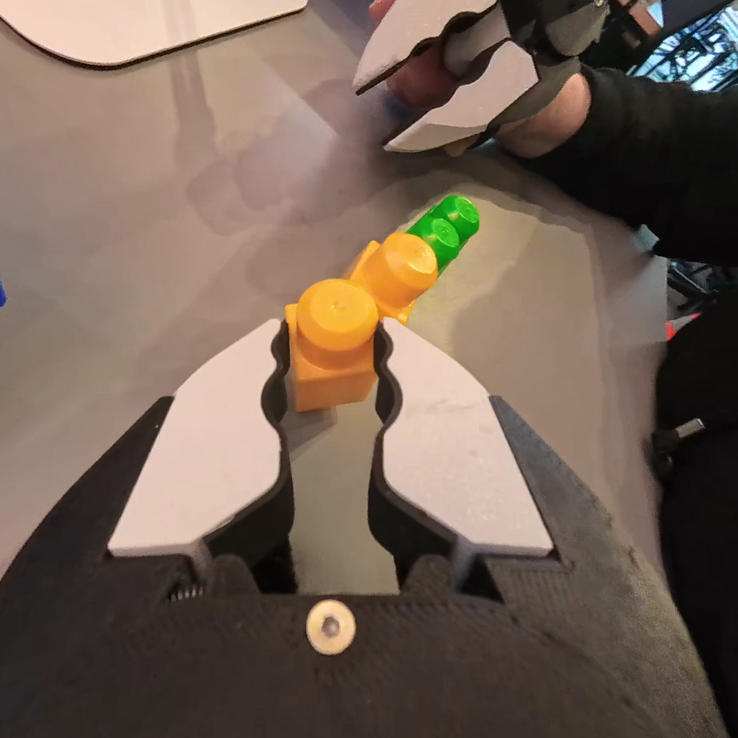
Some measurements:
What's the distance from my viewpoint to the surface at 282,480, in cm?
around 7.2 centimetres

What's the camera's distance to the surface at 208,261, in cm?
around 17.0 centimetres

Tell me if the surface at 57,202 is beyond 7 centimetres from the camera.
yes

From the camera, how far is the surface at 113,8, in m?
around 0.184 metres

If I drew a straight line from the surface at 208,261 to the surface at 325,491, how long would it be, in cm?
around 11.4 centimetres

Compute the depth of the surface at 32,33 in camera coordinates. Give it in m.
around 0.156 metres

